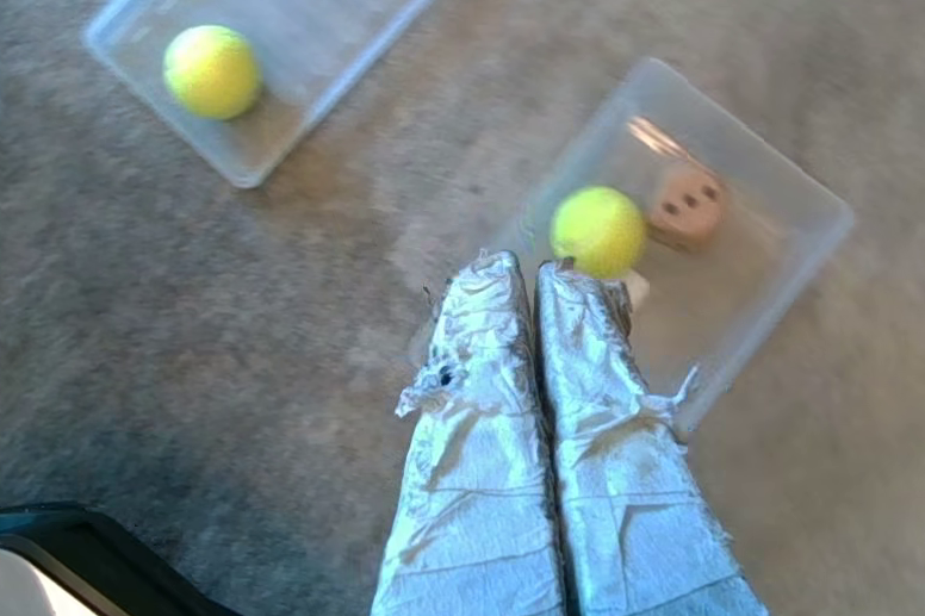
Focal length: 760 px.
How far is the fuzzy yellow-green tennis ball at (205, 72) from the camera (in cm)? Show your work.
Real span ≈ 6.6 cm
Endpoints: (165, 72), (259, 72)
Span in pixels = 259 - 165 = 94 px
Distance = focal length · real span / span in pixels = 760 · 6.6 / 94 = 53.4 cm
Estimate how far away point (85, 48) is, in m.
0.60
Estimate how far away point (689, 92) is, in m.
0.51
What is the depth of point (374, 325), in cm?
58.9
